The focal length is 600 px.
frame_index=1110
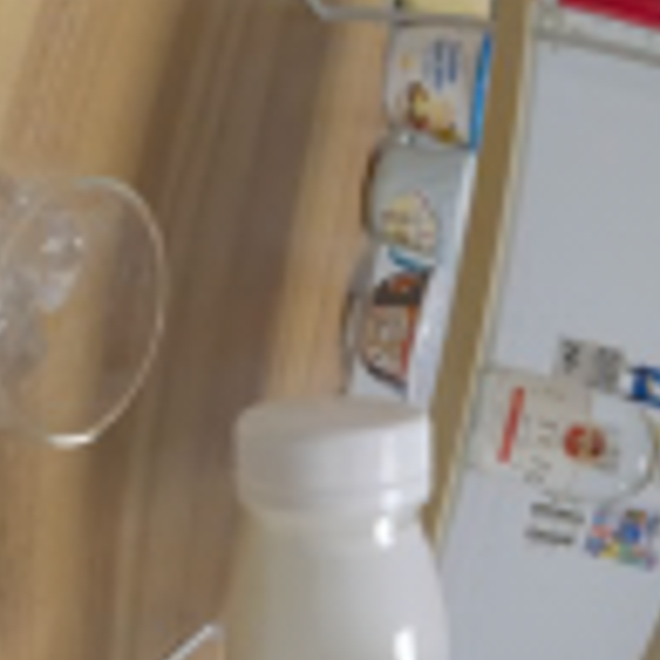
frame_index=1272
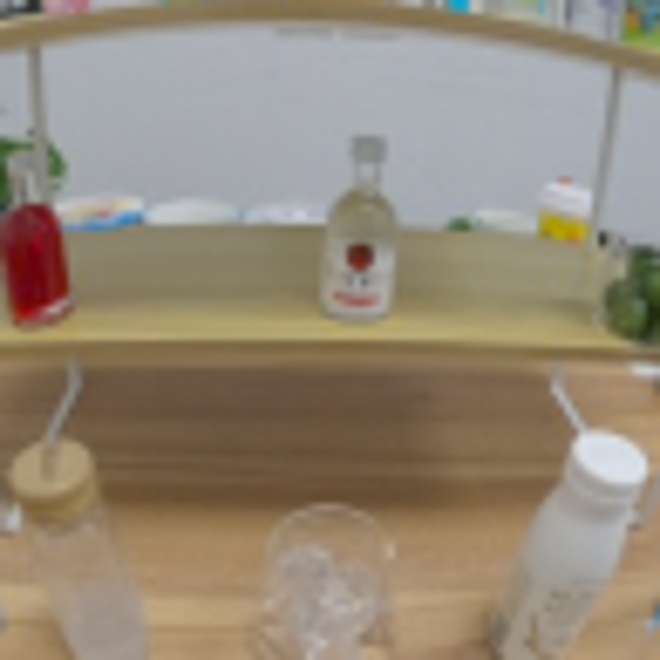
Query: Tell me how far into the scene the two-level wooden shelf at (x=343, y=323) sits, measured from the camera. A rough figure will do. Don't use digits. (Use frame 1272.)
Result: thirty-two centimetres
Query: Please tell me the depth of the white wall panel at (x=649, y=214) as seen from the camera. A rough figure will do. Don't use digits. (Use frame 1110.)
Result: one hundred eighty centimetres
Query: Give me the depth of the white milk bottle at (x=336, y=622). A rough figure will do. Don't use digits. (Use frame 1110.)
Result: nine centimetres
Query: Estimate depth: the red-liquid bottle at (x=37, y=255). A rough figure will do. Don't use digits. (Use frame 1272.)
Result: twenty-nine centimetres
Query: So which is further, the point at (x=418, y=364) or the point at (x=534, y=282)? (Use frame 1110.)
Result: the point at (x=534, y=282)
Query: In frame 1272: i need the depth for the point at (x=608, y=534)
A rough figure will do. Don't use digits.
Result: twenty-four centimetres
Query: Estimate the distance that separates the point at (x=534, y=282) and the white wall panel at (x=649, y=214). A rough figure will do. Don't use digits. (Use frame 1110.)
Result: forty-nine centimetres
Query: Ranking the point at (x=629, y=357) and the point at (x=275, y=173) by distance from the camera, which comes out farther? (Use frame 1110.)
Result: the point at (x=629, y=357)
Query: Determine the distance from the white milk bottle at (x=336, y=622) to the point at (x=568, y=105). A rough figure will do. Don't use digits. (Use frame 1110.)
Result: two hundred fifteen centimetres
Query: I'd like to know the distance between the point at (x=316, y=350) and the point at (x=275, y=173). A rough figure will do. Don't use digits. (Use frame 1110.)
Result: twenty centimetres
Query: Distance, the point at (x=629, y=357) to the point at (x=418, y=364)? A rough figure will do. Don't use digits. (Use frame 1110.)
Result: one hundred fifty-one centimetres
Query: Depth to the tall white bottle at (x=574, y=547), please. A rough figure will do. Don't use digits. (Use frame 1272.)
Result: twenty-five centimetres
